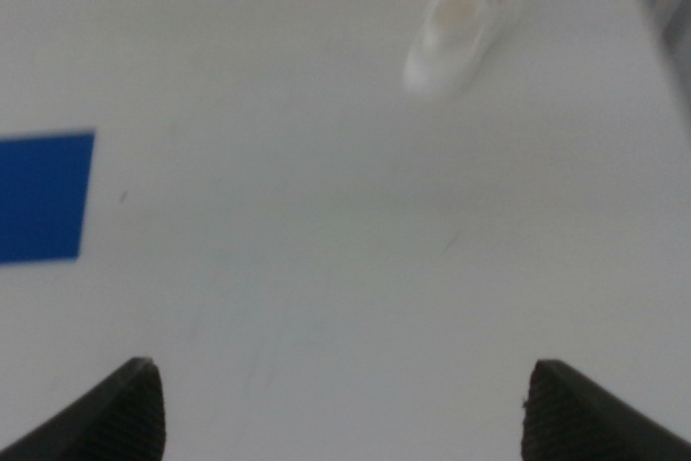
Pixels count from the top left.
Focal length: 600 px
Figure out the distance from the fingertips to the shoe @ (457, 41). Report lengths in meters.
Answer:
approx. 0.367 meters
